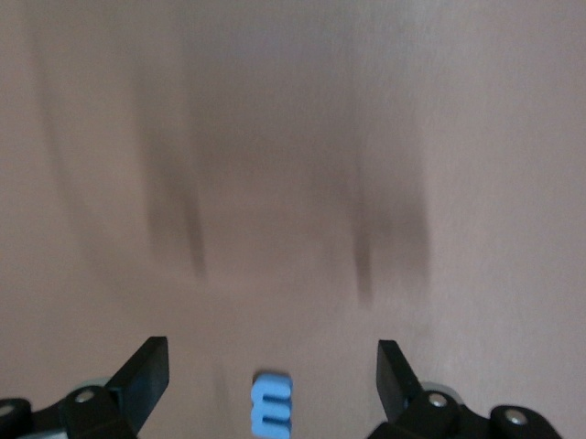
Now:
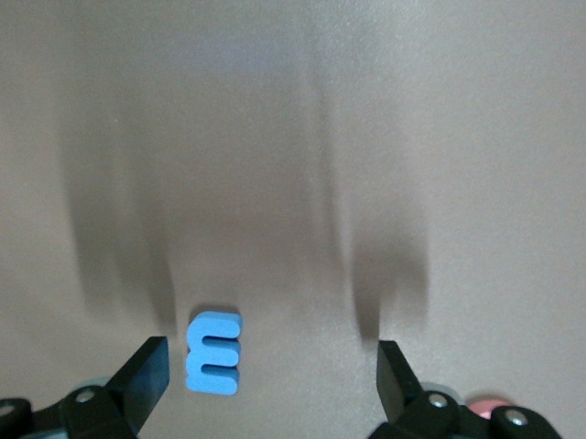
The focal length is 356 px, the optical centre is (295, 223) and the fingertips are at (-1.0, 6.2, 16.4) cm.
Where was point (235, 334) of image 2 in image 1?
[287, 394]
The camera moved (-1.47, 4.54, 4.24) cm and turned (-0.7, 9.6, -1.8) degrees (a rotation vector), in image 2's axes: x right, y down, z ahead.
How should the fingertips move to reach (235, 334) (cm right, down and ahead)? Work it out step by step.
Same point in image 1: (287, 394)
Lens distortion: small
Without the rotation = (287, 394) rotated by (0.7, -9.6, 1.8) degrees = (221, 391)
Shift in y = 391 - 334 = 57 px
Pixels from centre = 391 - 223 = 168 px
Depth = (focal length * move down - pixels from centre * move ahead) / shift = (356 * 4.54 - 168 * 4.24) / 57 = (1616.24 - 712.32) / 57 = 903.92 / 57 = 15.9 cm
Right of the camera = (x - centre x) * depth / focal length = (235 - 295) * 15.9 / 356 = -2.7 cm
Down from the camera = (y - centre y) * depth / focal length = (334 - 223) * 15.9 / 356 = 5.0 cm
Offset = (right, down, depth) - fingertips = (-2.7, 5.0, 15.9) - (-1.0, 6.2, 16.4) = (-1.7, -1.2, -0.5) cm
Between the fingers? maybe
